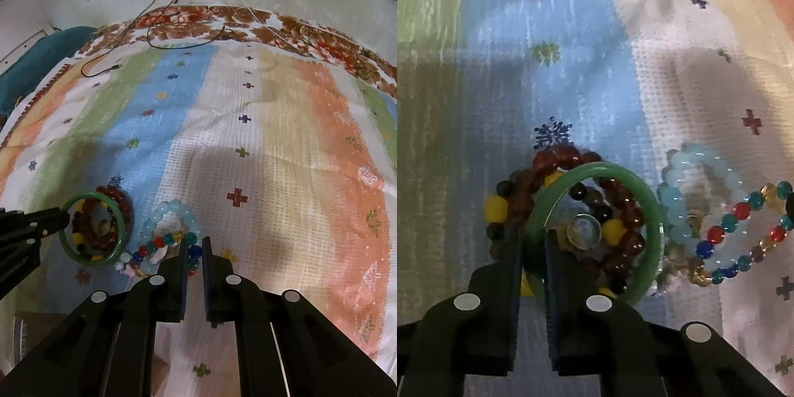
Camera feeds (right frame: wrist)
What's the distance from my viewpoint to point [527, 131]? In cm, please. Around 17.5 centimeters.
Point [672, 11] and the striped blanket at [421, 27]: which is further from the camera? It would be point [672, 11].
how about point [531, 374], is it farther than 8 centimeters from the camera yep
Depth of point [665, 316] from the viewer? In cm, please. Its depth is about 16.9 centimeters.
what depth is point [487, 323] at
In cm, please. Close to 7.0 centimeters.
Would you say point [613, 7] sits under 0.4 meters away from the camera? yep
